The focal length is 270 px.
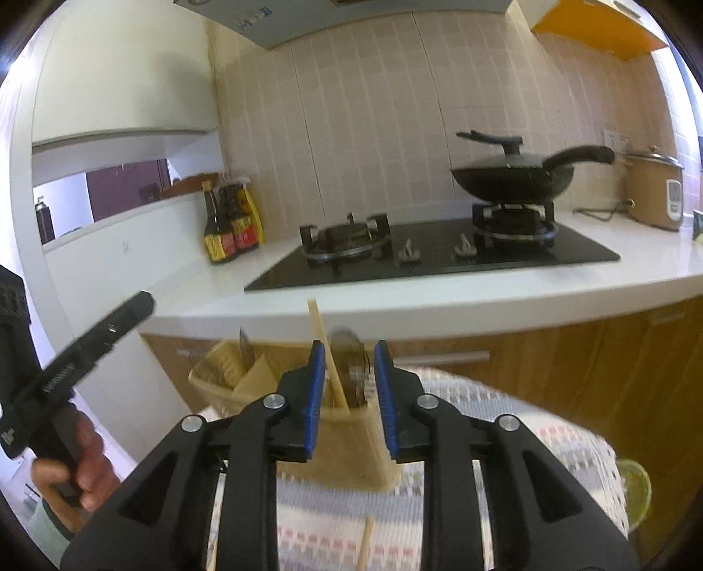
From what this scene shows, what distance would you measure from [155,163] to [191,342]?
1.115 metres

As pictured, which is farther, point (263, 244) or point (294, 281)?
point (263, 244)

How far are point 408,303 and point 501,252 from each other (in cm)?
22.6

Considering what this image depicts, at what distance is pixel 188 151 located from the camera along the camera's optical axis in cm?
89.8

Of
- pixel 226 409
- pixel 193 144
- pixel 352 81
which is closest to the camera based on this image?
pixel 226 409

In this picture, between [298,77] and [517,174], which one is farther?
[298,77]

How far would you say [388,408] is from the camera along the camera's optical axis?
7.8 cm

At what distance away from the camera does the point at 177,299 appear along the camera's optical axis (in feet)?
1.849

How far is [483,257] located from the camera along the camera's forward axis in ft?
1.364

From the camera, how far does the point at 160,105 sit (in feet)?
1.836

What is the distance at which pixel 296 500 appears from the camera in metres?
0.217

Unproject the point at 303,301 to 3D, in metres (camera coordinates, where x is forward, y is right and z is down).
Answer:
(0.410, -0.072, 0.023)

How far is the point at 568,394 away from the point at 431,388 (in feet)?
1.013

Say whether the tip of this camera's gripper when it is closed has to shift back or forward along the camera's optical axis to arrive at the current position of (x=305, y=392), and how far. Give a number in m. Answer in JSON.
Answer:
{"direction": "back", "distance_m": 0.043}

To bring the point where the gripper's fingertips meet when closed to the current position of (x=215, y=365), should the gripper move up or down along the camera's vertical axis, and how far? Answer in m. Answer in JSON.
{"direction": "down", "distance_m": 0.047}

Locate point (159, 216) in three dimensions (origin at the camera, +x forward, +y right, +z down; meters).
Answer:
(0.628, -0.558, -0.202)

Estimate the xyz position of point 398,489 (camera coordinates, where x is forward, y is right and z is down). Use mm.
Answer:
(214, 48, 205)

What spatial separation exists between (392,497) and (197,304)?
0.489m

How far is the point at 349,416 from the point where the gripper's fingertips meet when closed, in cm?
5.3

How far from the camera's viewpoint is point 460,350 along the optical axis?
358 millimetres

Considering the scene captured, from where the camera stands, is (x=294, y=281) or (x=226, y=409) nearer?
(x=226, y=409)

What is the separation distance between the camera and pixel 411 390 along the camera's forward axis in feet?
0.282

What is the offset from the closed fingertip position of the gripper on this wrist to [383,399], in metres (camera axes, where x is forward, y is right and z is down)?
(-0.046, 0.010, 0.001)

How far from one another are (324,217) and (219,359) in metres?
0.759

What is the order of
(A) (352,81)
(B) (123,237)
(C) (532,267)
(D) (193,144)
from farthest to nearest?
(D) (193,144), (A) (352,81), (B) (123,237), (C) (532,267)

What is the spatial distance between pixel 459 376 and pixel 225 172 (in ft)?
3.375

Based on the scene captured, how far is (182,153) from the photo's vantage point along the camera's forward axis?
2.981ft
